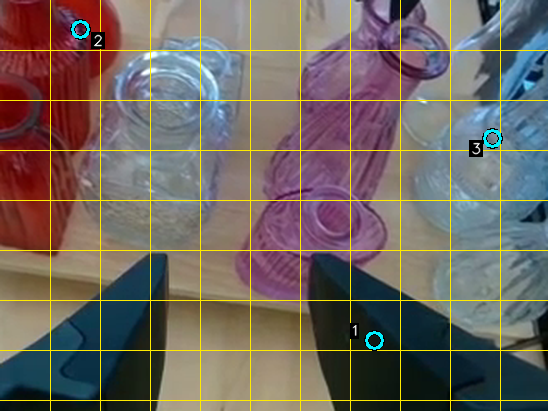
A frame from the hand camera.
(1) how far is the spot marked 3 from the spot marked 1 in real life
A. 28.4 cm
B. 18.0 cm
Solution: A
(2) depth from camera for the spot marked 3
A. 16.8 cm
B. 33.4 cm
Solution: B
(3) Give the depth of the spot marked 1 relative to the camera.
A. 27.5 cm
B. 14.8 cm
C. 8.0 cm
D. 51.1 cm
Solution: C
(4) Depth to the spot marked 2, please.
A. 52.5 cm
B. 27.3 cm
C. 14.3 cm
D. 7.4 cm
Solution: B
